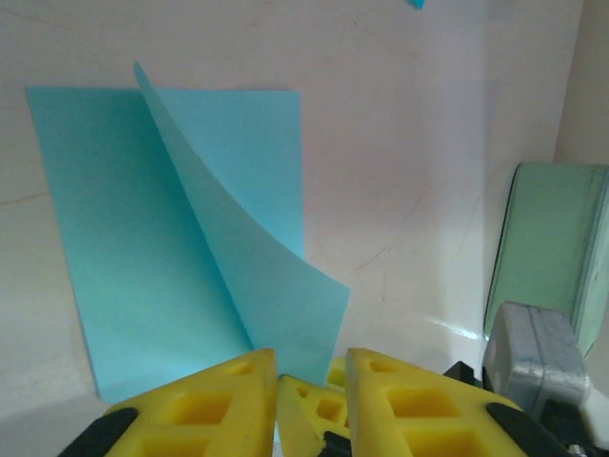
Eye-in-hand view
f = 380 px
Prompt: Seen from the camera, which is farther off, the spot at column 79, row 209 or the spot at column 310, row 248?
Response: The spot at column 310, row 248, it's more distant.

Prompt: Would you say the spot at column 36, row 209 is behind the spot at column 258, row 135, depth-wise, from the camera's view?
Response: No.

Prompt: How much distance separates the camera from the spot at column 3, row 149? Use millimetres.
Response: I'd estimate 95 millimetres.

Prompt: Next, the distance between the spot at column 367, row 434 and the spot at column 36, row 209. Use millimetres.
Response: About 102 millimetres apart.

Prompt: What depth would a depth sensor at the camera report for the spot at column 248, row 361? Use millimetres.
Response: 83 millimetres from the camera.

